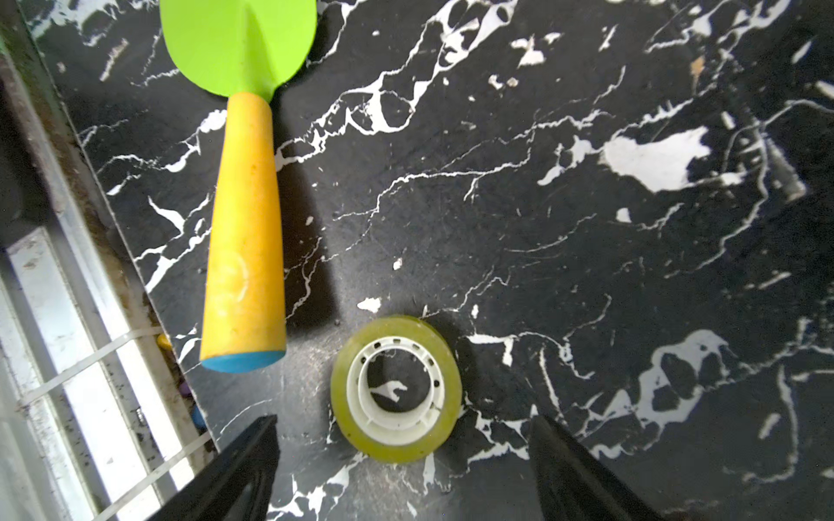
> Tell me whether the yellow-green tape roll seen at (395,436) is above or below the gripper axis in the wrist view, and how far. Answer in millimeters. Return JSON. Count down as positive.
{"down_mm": 13}
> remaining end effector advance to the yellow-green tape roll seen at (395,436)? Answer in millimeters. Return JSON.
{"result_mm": 7}
